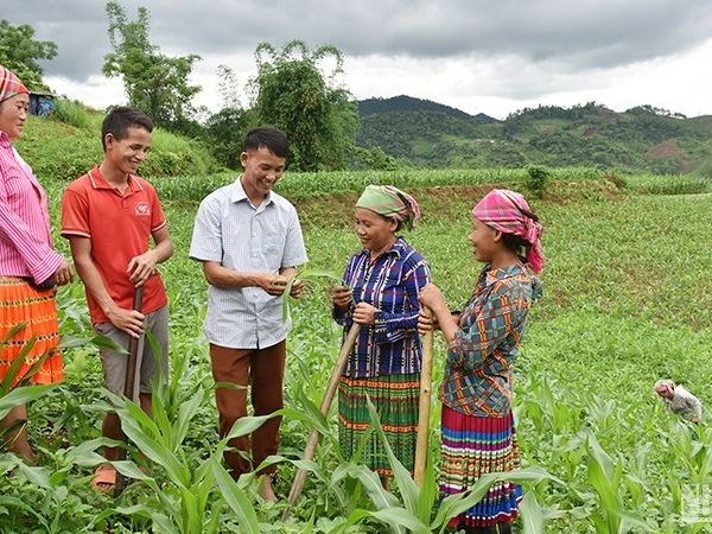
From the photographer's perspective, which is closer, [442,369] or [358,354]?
[358,354]

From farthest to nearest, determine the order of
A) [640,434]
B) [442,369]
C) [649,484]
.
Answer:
[442,369] → [640,434] → [649,484]

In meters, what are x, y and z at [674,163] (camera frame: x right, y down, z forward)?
(33.77, -11.00, 70.38)

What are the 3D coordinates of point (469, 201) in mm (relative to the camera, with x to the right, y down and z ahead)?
(3291, -1912, 19320)

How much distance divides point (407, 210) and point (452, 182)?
18.1 m

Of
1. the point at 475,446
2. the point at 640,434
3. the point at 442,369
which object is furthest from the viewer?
the point at 442,369

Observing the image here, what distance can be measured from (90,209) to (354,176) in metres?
16.0

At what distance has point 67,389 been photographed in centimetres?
346

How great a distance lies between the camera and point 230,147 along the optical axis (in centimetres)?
2838

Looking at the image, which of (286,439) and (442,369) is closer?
(286,439)

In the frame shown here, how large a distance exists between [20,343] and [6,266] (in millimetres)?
282

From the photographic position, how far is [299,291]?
292 cm

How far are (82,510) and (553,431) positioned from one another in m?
2.68

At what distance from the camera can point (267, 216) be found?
2.89 metres

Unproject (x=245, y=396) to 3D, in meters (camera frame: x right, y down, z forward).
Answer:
(-0.48, 0.57, 2.91)

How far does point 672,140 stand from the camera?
78.2 m

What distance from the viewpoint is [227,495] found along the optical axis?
210cm

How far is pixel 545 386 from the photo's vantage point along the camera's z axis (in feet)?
14.1

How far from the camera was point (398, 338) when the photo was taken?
106 inches

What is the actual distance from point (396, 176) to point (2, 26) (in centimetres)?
2519

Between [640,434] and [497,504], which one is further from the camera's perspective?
[640,434]

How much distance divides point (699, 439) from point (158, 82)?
29.3 meters

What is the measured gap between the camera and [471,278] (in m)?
11.9
